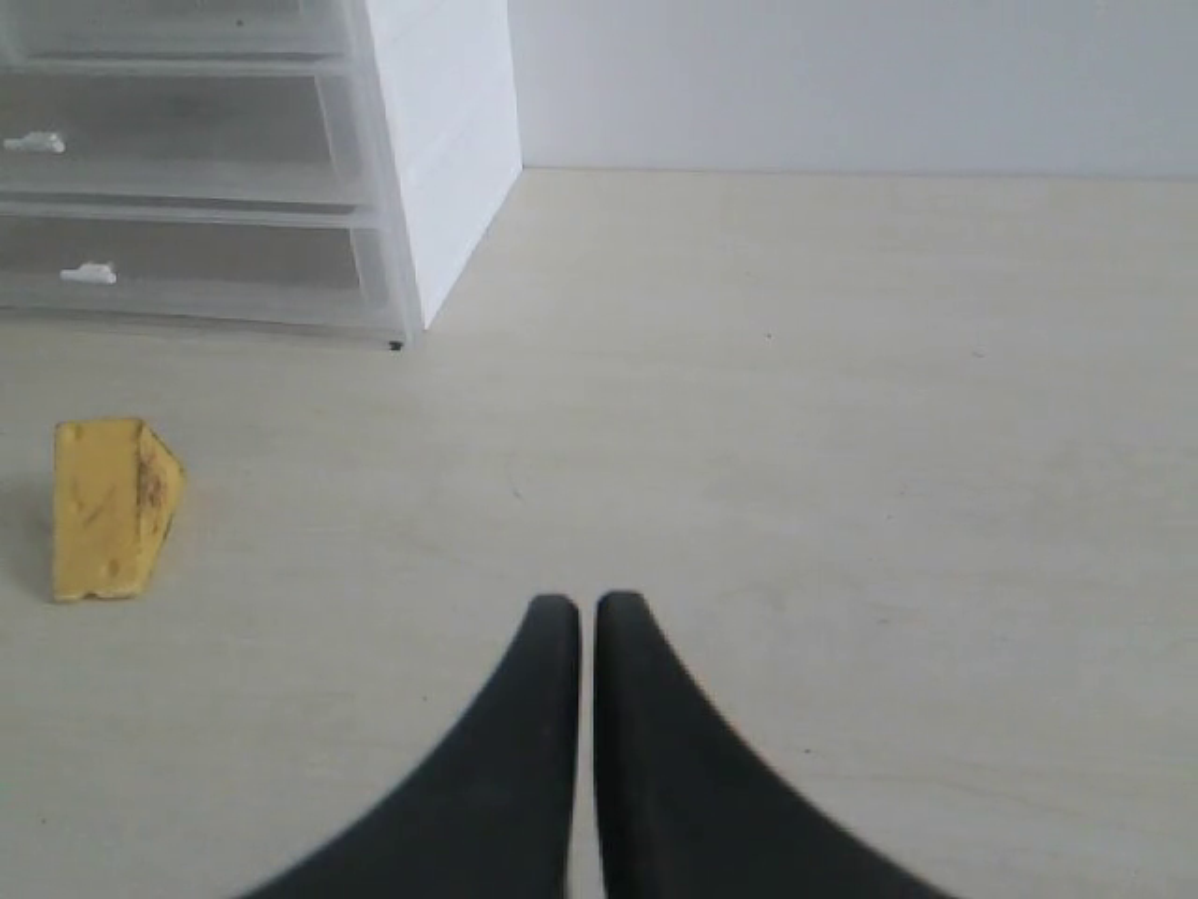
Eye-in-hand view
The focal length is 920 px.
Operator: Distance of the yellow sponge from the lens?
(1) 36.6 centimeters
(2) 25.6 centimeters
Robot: 1
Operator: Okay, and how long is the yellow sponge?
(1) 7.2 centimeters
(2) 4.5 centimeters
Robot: 1
